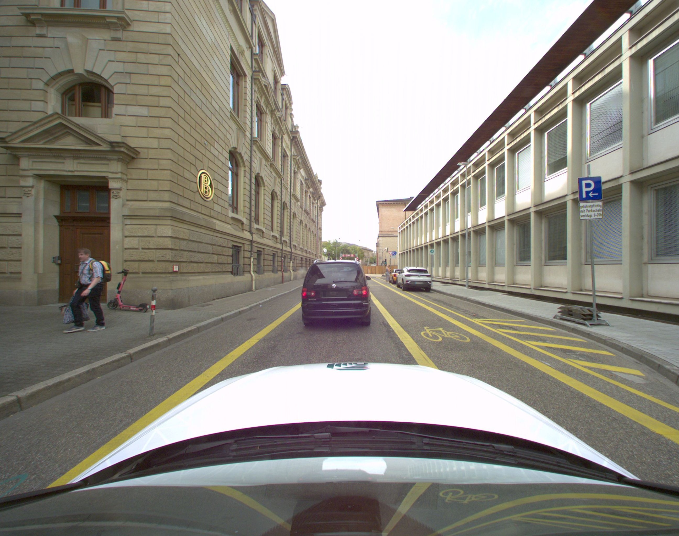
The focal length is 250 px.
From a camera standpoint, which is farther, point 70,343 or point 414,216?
point 414,216

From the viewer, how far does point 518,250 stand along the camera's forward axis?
1315 centimetres

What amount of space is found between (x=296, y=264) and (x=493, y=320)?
2383cm

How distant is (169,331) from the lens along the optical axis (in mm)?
5834

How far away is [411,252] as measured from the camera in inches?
1376

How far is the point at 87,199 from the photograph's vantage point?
28.5 ft

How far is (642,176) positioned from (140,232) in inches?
598

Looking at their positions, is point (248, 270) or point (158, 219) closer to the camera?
point (158, 219)

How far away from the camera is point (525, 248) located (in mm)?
13527

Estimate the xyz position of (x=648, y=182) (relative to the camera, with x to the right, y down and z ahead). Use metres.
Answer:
(8.86, -2.41, 7.39)

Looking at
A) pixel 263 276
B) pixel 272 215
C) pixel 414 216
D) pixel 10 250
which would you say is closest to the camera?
pixel 10 250

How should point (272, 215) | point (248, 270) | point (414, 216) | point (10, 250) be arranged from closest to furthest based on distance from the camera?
point (10, 250) < point (248, 270) < point (272, 215) < point (414, 216)

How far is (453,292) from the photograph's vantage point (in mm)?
14769

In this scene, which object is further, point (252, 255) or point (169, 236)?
point (252, 255)

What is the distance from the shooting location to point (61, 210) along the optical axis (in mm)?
8553

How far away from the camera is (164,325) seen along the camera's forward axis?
622 cm

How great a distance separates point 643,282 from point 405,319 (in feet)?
23.5

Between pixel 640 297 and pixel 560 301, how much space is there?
117 inches

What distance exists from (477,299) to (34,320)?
574 inches

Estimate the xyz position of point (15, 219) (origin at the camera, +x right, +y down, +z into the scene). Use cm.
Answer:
(-1039, -146, 802)

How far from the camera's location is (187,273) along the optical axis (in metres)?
9.30

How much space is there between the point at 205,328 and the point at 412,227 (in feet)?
105

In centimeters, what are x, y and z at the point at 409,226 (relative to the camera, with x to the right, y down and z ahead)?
(943, -576, 3691)
